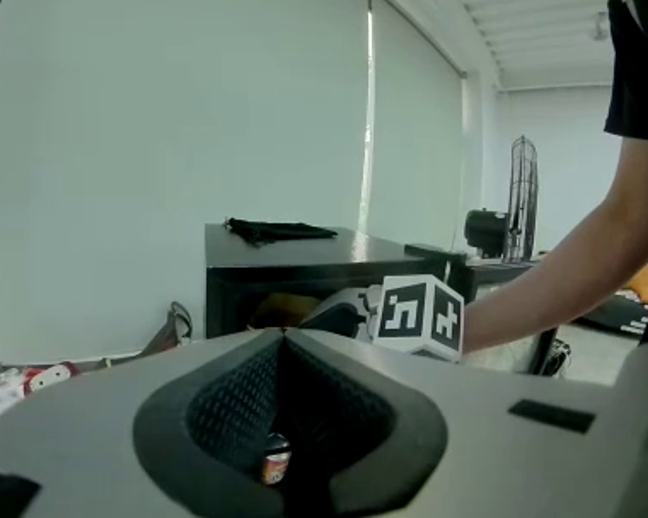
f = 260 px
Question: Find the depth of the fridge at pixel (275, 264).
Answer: 30.0 centimeters, roughly.

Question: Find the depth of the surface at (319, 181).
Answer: 122.0 centimeters, roughly.

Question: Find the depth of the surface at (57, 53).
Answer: 34.6 centimeters, roughly.

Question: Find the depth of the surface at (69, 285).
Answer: 60.1 centimeters, roughly.

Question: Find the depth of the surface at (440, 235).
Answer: 237.4 centimeters, roughly.

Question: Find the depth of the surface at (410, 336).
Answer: 23.8 centimeters, roughly.

